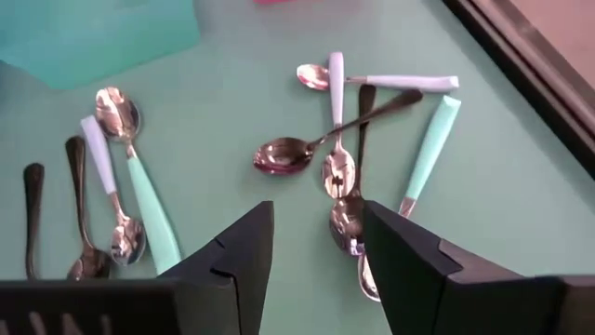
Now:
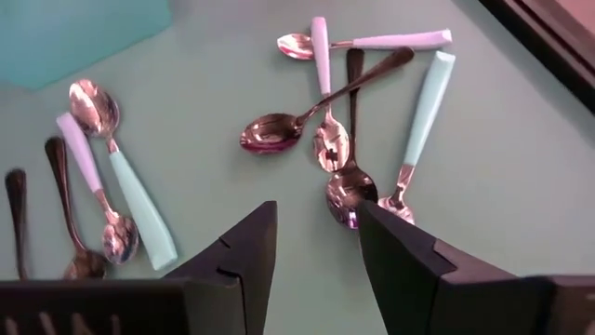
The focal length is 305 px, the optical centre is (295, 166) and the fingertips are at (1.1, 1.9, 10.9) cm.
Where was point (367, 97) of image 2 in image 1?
[375, 131]
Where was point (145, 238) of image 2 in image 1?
[152, 244]
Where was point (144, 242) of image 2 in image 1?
[151, 247]
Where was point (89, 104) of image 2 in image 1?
[114, 110]
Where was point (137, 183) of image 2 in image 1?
[150, 190]
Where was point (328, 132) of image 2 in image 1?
[336, 160]
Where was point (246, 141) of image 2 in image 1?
[260, 161]
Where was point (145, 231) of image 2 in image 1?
[153, 237]
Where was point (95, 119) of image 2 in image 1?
[117, 125]
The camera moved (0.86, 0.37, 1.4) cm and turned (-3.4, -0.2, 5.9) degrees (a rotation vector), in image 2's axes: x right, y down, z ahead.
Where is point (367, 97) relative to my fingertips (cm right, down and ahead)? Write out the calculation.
Match in image 1: (375, 131)
Lens distortion: small
Without the rotation = (375, 131) rotated by (3.4, 0.2, -5.9) degrees = (372, 104)
Parallax in y = 104 − 97 = 7 px, too small to triangulate
Estimated depth ≈ 26.8 cm
Right of the camera = (x − centre x) × depth ÷ focal length = (367 − 295) × 26.8 ÷ 305 = 6.3 cm
Down from the camera = (y − centre y) × depth ÷ focal length = (97 − 166) × 26.8 ÷ 305 = -6.1 cm
From the fingertips = (right, down, depth) − fingertips = (6.3, -6.1, 26.8) − (1.1, 1.9, 10.9) = (5.2, -8.0, 15.9) cm
Would the fingertips close on that exact spot? no
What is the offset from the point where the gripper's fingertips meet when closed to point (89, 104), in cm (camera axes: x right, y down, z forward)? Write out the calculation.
Match in image 1: (114, 110)
Lens distortion: small
Without the rotation = (114, 110) rotated by (3.4, 0.2, -5.9) degrees = (108, 110)
Parallax in x = 108 − 89 = 19 px
Pixels from centre = 108 − 295 = -187 px
Depth = (focal length × move right − pixels from centre × move ahead) ÷ parallax = (305 × 0.86 − (-187) × 1.4) ÷ 19 = (262.3 − (-261.8)) ÷ 19 = 524.1 ÷ 19 = 27.6 cm
Right of the camera ≈ -18.9 cm
Down from the camera ≈ -5.7 cm
From the fingertips = (right, down, depth) − fingertips = (-18.9, -5.7, 27.6) − (1.1, 1.9, 10.9) = (-20.0, -7.6, 16.7) cm
Would the fingertips close on that exact spot? no
